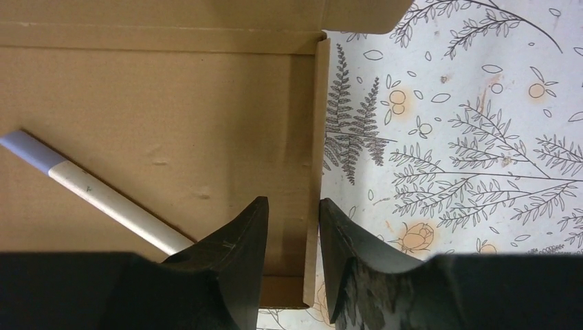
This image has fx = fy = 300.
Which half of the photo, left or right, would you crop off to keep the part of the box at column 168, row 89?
right
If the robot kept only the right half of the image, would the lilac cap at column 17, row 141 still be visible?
no
